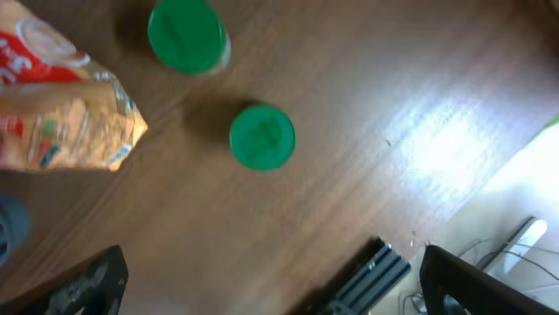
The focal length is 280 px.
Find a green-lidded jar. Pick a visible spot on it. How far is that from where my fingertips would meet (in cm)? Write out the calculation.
Where the fingertips would meet: at (276, 260), depth: about 9.5 cm
Green-lidded jar: at (263, 130), depth: about 27.6 cm
Ahead = object depth - fingertip depth = 27.6 - 9.5 = 18.1 cm
Right of the fingertips: about -1.3 cm
Down from the fingertips: about -6.0 cm
Total distance = sqrt(ahead^2 + right^2 + down^2) = sqrt(18.1^2 + (-1.3)^2 + (-6.0)^2) = 19.1 cm
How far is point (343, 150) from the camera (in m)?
0.371
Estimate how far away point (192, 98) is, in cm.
34.7
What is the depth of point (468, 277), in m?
0.072
